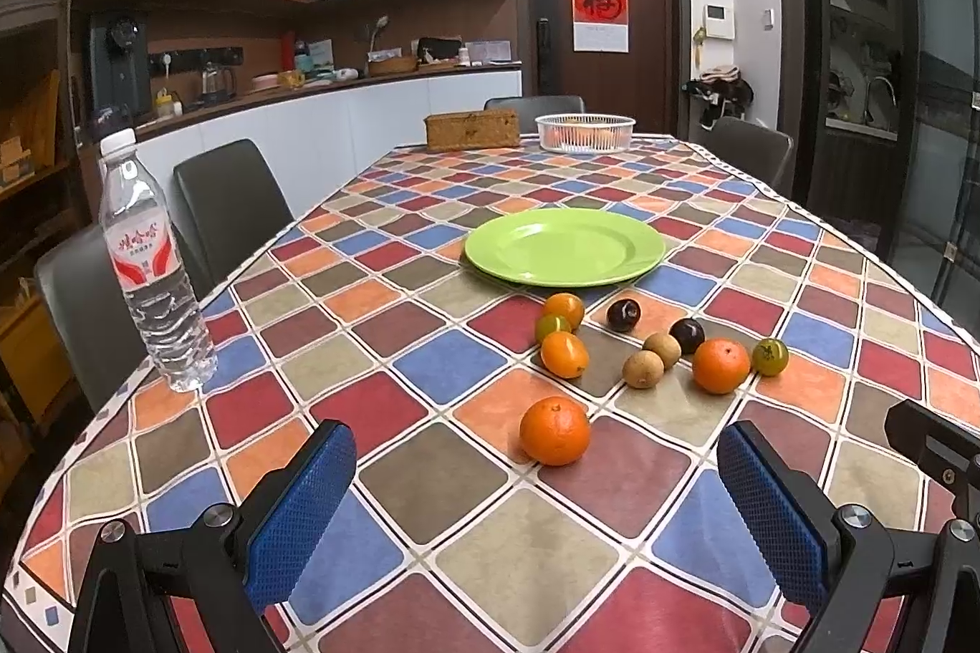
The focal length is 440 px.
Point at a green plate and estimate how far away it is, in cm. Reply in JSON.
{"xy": [565, 247], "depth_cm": 50.8}
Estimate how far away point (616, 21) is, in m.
2.22
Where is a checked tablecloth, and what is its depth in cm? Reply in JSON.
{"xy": [471, 564], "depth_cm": 18.5}
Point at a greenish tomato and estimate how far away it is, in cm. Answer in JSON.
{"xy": [769, 356], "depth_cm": 28.9}
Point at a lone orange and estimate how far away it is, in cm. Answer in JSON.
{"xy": [554, 432], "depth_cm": 23.0}
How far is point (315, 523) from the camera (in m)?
0.08
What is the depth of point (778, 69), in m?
1.72
